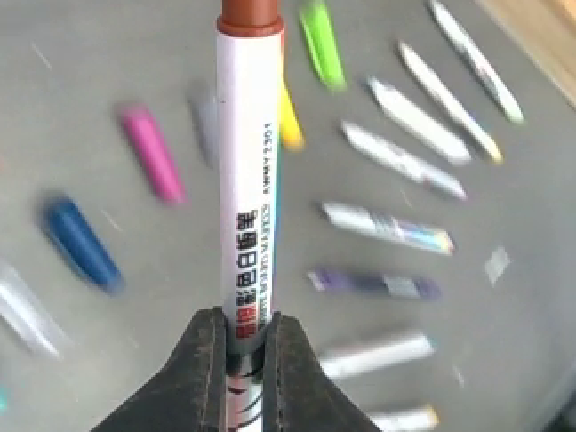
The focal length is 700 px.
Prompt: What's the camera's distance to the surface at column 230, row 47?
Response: about 10.6 cm

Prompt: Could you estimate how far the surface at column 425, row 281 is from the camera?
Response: about 45.6 cm

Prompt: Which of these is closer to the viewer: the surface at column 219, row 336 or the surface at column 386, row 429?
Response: the surface at column 219, row 336

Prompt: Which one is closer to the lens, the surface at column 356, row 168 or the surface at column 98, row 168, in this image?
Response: the surface at column 98, row 168

